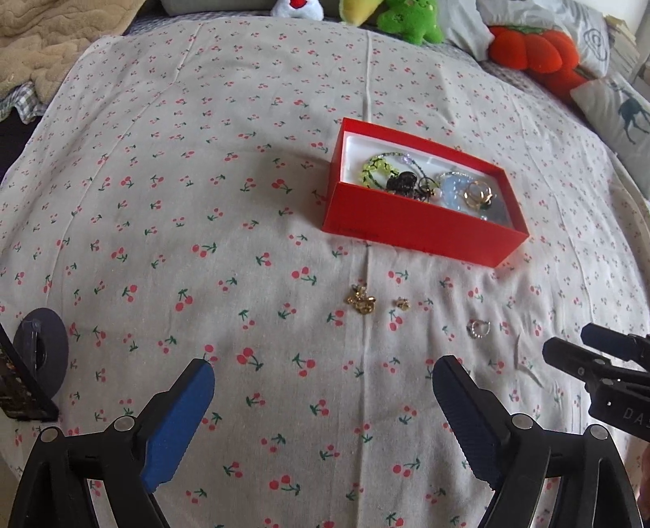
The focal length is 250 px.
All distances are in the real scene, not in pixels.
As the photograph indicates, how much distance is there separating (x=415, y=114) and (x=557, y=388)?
369 mm

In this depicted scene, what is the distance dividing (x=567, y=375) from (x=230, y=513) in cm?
30.2

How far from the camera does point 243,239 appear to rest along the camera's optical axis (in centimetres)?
23.0

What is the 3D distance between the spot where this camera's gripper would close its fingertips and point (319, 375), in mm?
69

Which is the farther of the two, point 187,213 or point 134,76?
point 134,76

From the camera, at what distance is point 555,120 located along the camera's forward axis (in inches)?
17.20

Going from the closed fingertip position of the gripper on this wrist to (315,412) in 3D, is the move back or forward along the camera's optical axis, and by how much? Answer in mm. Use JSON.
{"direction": "forward", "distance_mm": 45}

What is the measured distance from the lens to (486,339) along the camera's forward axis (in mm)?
226

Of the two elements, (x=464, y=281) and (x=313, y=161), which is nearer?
(x=464, y=281)

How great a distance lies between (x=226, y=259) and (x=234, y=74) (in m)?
0.317

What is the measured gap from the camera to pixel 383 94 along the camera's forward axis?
14.98 inches

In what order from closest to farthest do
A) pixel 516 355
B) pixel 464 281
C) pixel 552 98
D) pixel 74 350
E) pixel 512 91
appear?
pixel 74 350 → pixel 516 355 → pixel 464 281 → pixel 512 91 → pixel 552 98

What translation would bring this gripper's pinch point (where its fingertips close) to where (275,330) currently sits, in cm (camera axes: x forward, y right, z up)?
(7.3, -3.4, -0.5)

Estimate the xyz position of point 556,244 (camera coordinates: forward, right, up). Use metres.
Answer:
(0.299, 0.295, 0.037)

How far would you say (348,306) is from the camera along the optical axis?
0.222 metres

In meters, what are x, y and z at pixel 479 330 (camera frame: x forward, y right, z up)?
(0.231, 0.132, -0.049)

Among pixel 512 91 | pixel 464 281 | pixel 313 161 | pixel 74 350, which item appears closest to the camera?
pixel 74 350

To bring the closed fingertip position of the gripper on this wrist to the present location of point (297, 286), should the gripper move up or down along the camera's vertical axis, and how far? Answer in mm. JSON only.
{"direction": "up", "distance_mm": 25}

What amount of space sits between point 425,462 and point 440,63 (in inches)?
22.94

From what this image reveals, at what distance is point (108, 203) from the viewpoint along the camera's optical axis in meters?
0.231

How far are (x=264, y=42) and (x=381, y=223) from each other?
39.7 cm

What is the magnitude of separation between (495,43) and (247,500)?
3.561 ft

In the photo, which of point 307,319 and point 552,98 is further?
point 552,98

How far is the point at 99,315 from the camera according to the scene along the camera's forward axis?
18.4 centimetres

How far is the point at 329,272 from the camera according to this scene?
0.763ft

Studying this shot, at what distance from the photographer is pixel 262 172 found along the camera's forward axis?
26.6 cm

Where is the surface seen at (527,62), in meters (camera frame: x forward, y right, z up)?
(0.558, 0.592, 0.619)
